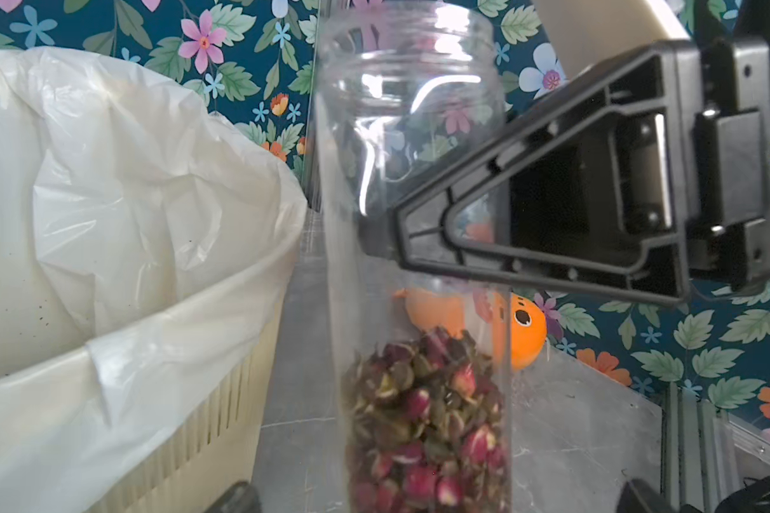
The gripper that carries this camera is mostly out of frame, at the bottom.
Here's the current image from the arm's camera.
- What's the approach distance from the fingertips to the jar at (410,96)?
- 4.6 cm
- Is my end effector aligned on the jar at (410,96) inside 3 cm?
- no
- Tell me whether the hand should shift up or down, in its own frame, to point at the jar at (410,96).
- up
